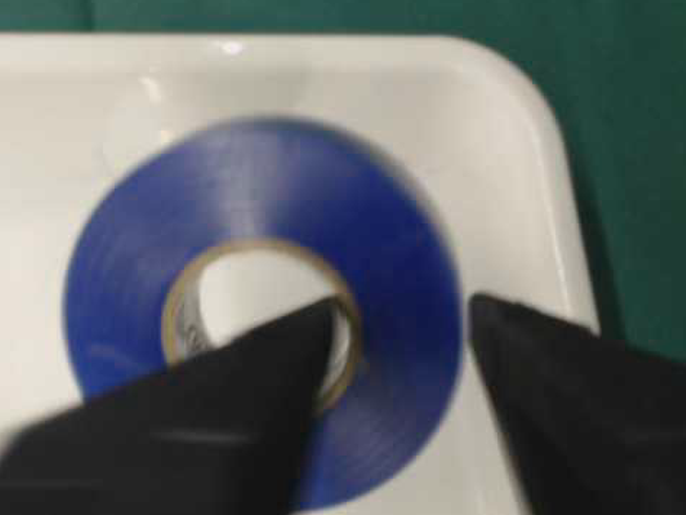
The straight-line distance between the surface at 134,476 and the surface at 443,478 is 18.3 cm.
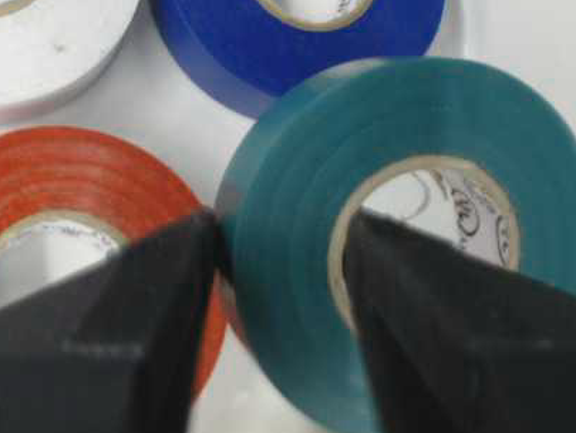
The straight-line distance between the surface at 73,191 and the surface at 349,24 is 7.8 cm.
